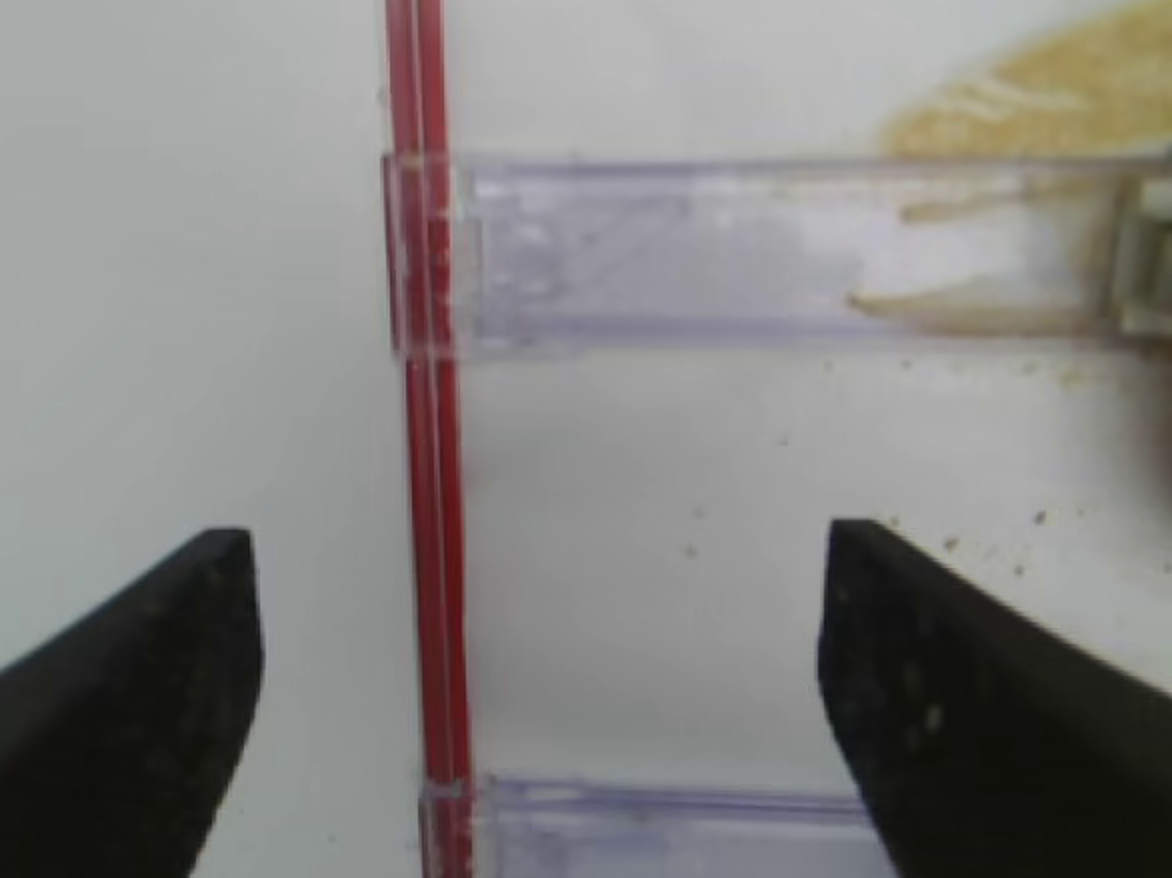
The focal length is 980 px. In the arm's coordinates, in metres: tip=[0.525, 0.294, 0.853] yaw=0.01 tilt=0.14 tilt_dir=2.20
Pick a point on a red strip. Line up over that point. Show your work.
Red strip: pixel (427, 417)
Where the gripper would land: (566, 400)
Offset right in the picture ~ -0.029 m
Offset up in the picture ~ -0.005 m
Picture right, in the arm's axes = (cos(yaw), sin(yaw)) = (cos(0.01), sin(0.01)) = (1.000, 0.010)
Picture up, in the arm's axes = (-sin(yaw), cos(yaw)) = (-0.010, 1.000)
Move = offset right * picture right + offset up * picture up = -0.029 * (1.000, 0.010) + (-0.005) * (-0.010, 1.000) = (-0.029, -0.005) m
Target = tip + move = (0.525, 0.294) + (-0.029, -0.005) = (0.496, 0.289) m
Length of the move = sqrt((-0.029)**2 + (-0.005)**2) = 0.029 m
Lined up to begin with (within 0.02 m)? 0.029 >= 0.02, so no
